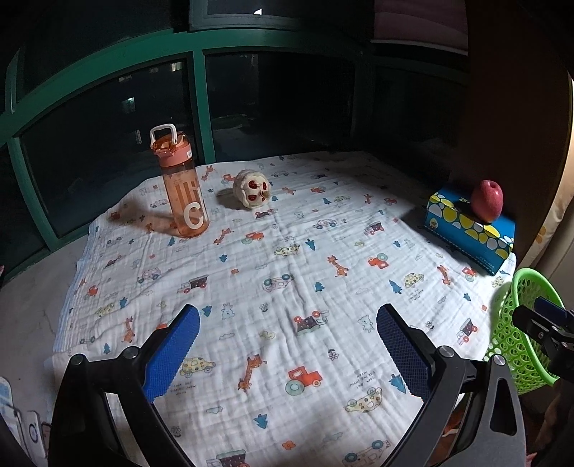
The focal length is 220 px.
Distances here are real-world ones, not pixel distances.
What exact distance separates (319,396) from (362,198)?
477 millimetres

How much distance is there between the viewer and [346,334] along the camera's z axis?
0.898ft

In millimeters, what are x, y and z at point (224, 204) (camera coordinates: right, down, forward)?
(-156, -99, 534)

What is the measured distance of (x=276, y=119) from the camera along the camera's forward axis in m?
0.638

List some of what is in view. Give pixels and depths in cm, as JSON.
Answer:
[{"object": "blue tissue box", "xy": [468, 232], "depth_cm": 33.8}, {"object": "printed cloth", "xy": [287, 259], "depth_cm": 38.8}]

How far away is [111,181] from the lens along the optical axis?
0.479 m

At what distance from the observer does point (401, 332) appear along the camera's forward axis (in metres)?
0.082

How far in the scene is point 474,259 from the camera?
1.154ft

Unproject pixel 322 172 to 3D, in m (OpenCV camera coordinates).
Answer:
(0.115, -0.228, 0.673)

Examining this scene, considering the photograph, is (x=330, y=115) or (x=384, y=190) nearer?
(x=384, y=190)

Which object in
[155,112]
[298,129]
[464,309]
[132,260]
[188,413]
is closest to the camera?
[188,413]

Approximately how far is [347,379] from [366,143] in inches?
35.48

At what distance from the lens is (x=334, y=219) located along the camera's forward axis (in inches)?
18.85

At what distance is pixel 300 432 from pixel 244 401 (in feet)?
0.247

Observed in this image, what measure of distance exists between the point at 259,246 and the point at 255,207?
138mm

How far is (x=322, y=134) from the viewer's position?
754mm

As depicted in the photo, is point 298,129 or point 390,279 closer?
point 390,279

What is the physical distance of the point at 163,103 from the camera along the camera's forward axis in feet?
1.438
